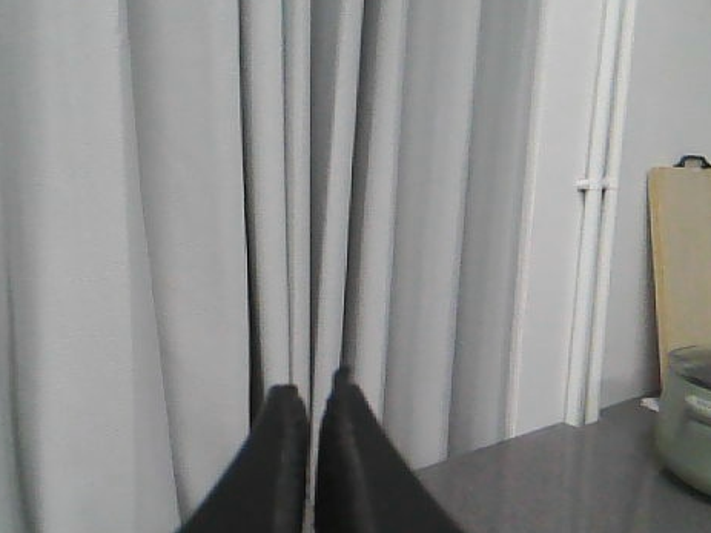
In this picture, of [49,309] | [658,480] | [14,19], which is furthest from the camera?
[658,480]

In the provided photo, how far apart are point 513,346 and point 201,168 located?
0.53 m

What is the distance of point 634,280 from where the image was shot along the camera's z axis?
46.68 inches

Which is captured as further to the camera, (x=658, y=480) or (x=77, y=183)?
(x=658, y=480)

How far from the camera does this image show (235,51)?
0.69m

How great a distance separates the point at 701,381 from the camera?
2.952 ft

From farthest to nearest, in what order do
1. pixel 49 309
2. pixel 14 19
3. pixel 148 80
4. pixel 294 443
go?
pixel 148 80
pixel 49 309
pixel 14 19
pixel 294 443

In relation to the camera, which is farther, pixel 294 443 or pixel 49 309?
pixel 49 309

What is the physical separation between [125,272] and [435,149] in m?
0.41

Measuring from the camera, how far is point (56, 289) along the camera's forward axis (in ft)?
2.00

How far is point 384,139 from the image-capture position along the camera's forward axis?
0.82 metres

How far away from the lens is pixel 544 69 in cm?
97.7

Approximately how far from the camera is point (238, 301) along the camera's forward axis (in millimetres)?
761

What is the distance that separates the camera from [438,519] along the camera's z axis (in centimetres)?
8.2

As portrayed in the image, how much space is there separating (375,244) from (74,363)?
351 mm

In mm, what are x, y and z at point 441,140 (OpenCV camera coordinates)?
(101, -149, 892)

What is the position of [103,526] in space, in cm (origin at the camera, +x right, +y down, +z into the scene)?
(-22.0, 22.6, 66.8)

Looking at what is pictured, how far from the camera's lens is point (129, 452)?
26.16 inches

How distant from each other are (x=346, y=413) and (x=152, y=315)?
1.975 feet

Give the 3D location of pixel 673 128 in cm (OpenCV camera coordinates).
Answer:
(48.1, -21.1, 117.5)

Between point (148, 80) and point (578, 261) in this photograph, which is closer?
point (148, 80)

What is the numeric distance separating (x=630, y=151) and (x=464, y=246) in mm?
332

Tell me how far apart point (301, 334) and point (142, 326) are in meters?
0.20
